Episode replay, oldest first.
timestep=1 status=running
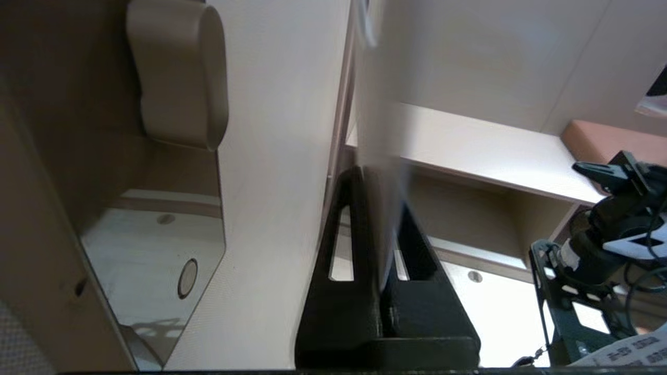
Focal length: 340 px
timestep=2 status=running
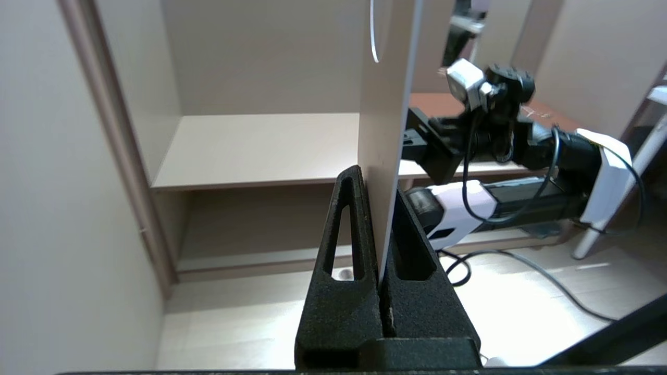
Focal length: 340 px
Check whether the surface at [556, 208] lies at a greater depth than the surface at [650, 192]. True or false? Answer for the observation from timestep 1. true
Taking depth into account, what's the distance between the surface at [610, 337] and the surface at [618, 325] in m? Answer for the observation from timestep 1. roughly 0.04 m
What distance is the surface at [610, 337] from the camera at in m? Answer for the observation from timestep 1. roughly 0.54 m
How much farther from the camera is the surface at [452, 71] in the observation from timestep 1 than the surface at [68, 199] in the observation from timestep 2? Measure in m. 0.81 m
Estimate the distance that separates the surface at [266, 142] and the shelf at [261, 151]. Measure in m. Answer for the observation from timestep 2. roughly 0.06 m
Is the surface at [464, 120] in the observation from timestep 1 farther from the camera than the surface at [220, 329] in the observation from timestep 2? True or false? true
